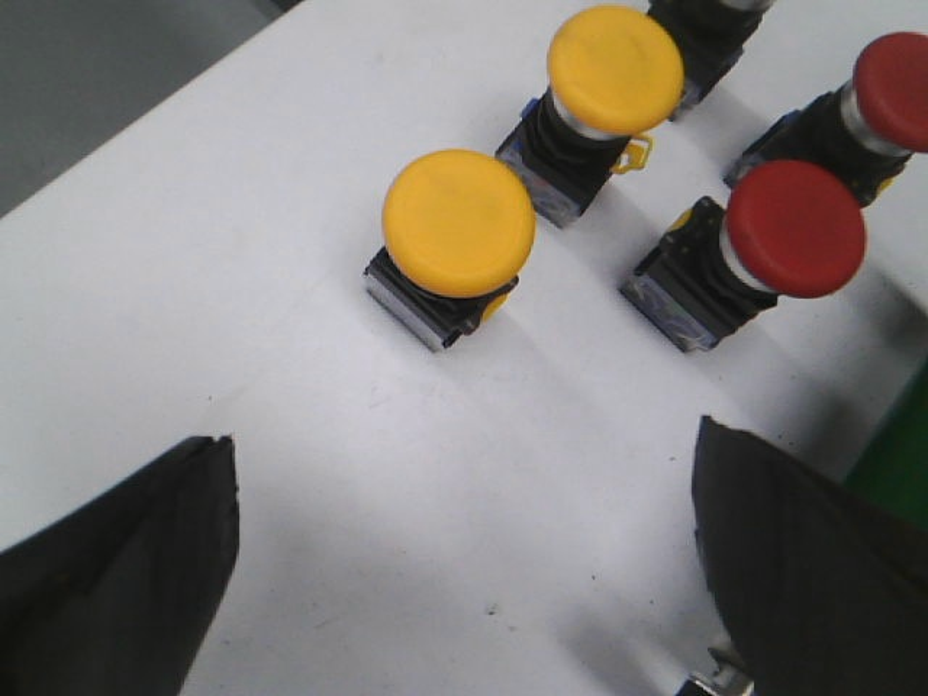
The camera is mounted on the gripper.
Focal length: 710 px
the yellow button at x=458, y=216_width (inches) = 1.4
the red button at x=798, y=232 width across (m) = 0.036
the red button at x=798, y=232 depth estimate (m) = 0.185
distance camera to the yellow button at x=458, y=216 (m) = 0.171
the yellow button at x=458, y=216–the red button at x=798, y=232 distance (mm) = 89
